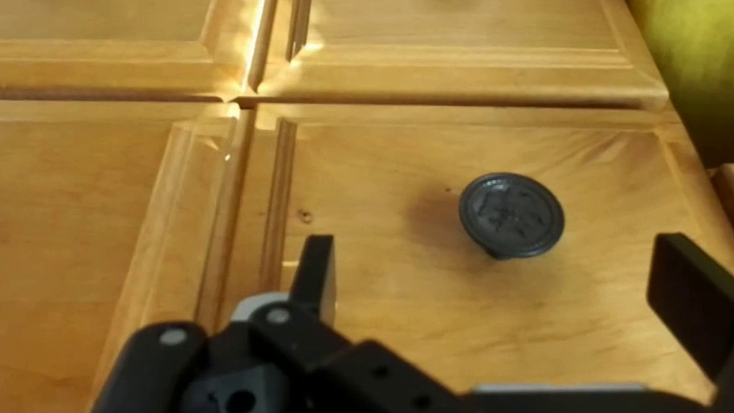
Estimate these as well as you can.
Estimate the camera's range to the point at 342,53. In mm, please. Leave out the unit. 251
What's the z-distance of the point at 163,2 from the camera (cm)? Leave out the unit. 26.9
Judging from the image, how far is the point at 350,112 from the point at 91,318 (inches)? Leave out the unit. 4.6
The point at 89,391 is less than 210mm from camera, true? Yes.
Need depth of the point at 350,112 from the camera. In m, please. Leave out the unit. 0.234
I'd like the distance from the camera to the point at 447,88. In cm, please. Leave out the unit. 24.6
